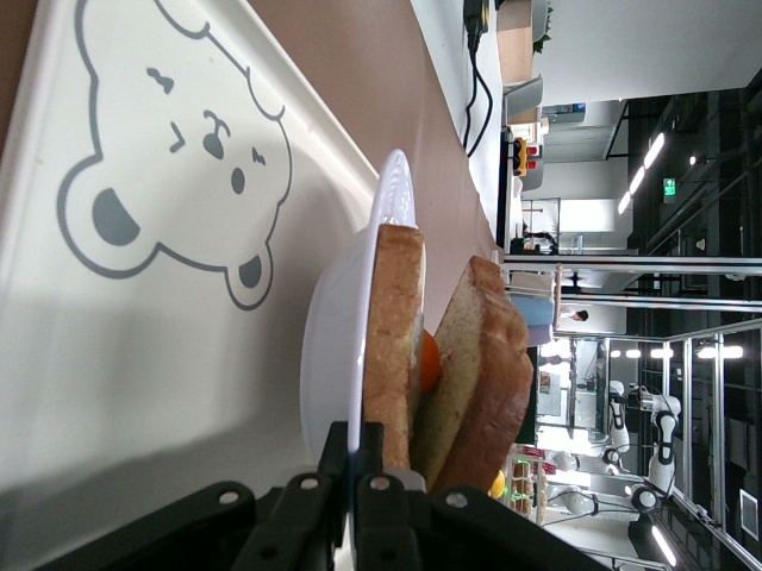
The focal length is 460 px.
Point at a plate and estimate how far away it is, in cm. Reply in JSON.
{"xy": [337, 318], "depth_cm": 17.2}
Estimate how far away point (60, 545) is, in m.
0.124
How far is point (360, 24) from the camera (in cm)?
31.9
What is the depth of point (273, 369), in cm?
22.3
